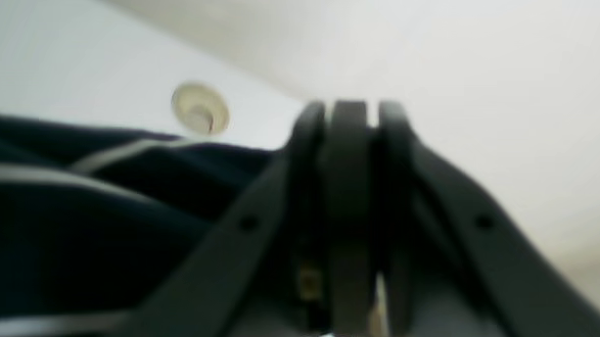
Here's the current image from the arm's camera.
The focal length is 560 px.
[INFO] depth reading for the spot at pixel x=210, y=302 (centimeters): 7.1
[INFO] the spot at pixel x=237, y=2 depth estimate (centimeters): 64.8
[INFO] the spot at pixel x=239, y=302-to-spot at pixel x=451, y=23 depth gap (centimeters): 56.4
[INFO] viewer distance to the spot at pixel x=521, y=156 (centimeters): 83.2
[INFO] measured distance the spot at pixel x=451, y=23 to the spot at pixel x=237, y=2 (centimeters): 24.6
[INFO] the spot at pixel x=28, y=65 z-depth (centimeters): 51.0
